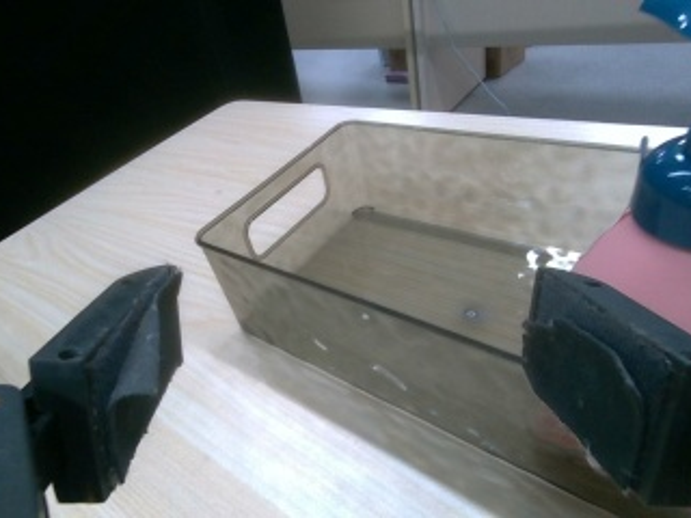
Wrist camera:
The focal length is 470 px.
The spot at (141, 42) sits 110.7 cm from the camera.
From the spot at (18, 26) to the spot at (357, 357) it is 102.8 cm.
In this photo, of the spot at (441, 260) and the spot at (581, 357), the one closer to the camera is the spot at (581, 357).
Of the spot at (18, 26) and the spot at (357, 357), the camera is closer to the spot at (357, 357).
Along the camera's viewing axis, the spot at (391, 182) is 35.8 cm out.
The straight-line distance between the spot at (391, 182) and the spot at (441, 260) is 7.3 cm.
